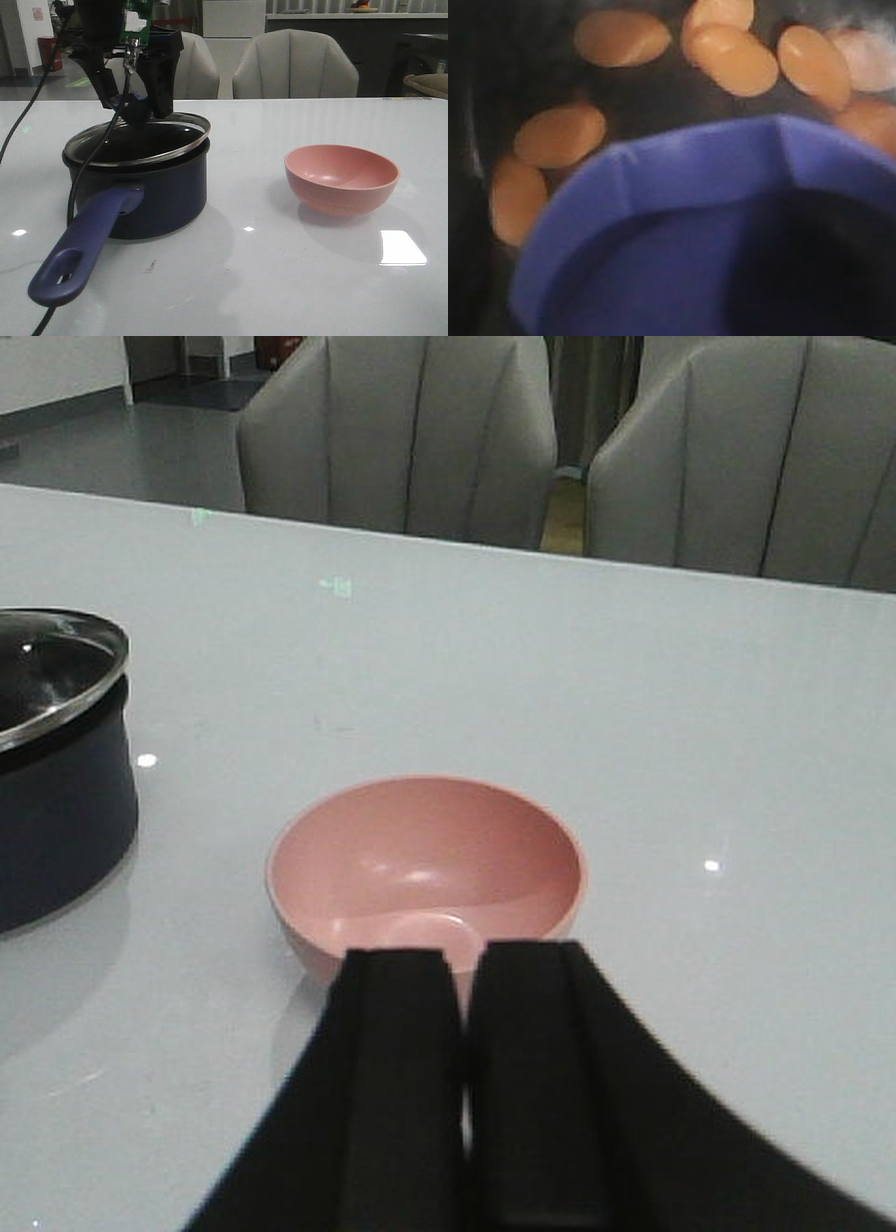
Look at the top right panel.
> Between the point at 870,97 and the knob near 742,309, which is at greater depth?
The point at 870,97.
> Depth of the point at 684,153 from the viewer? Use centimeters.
Approx. 9.3 centimeters.
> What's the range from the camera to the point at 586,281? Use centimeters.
Approx. 9.8 centimeters.
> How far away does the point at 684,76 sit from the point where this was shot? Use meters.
Approx. 0.235 meters.
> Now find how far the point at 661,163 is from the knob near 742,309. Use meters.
Approx. 0.021 meters.
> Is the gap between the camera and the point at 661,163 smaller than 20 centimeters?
Yes.
